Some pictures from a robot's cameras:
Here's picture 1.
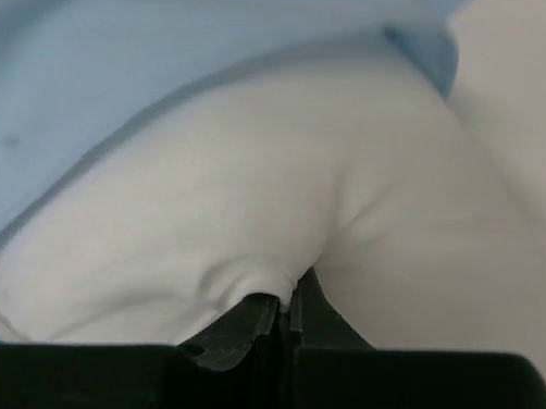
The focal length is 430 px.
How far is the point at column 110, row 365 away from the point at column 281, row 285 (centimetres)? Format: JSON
{"estimate_cm": 8.3}
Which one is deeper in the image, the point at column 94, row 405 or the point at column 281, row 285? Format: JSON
{"estimate": "point at column 281, row 285"}
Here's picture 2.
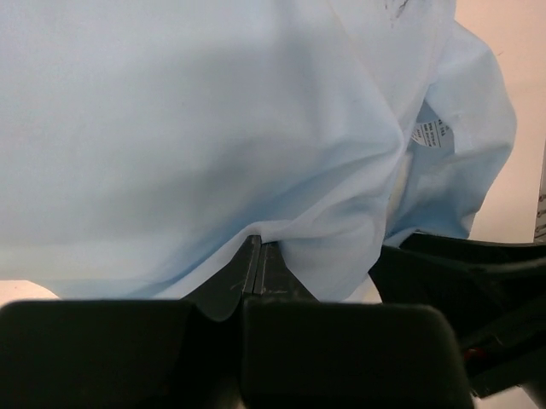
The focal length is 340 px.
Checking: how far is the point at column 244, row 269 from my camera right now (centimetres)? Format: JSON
{"estimate_cm": 10.1}
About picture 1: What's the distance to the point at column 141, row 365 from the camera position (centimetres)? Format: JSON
{"estimate_cm": 3.4}
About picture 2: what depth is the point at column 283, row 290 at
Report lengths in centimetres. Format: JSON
{"estimate_cm": 8.4}
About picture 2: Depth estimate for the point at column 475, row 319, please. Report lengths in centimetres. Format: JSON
{"estimate_cm": 16.2}
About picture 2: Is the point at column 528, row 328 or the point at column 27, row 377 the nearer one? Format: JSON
{"estimate": "point at column 27, row 377"}
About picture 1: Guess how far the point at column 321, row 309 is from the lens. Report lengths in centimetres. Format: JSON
{"estimate_cm": 9.7}
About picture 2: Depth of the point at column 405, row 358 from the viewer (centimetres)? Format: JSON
{"estimate_cm": 2.9}
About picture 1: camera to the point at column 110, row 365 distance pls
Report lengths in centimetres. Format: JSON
{"estimate_cm": 3.4}
